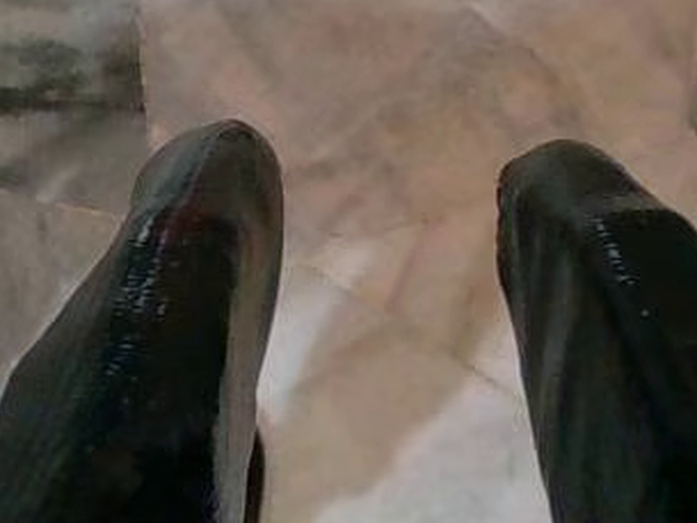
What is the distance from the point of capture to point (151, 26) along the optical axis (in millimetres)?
652

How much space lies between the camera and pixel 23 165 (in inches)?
25.22

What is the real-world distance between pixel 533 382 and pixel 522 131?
0.601 metres

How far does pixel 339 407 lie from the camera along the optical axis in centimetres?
65.2

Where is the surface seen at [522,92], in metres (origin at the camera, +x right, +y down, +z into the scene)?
(0.127, -0.124, 0.673)

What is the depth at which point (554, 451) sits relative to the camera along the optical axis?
0.084 m

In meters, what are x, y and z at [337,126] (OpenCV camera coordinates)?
(-0.008, -0.097, 0.659)

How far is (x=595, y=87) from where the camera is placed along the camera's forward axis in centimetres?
67.9

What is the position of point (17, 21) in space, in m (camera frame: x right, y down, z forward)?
(-0.240, -0.173, 0.645)

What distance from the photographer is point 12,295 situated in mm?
637

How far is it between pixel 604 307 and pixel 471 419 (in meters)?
0.603

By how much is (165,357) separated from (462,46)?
63.7cm

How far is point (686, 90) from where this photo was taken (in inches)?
27.05

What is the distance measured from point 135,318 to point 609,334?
0.034 m

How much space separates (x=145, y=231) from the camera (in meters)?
0.073

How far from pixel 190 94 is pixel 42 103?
0.106 m

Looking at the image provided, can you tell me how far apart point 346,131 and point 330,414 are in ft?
0.649

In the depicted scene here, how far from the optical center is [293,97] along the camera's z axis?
25.89 inches
